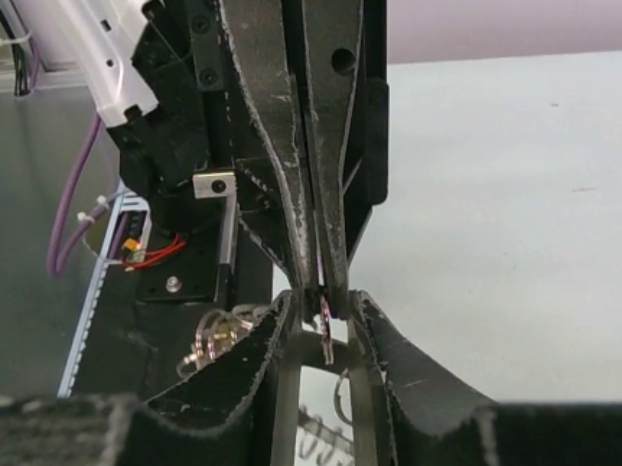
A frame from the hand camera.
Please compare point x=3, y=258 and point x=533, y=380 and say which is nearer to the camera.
point x=533, y=380

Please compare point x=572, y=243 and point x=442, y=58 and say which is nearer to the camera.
point x=572, y=243

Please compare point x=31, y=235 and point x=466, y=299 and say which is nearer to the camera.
point x=466, y=299

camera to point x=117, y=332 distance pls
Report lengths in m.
0.490

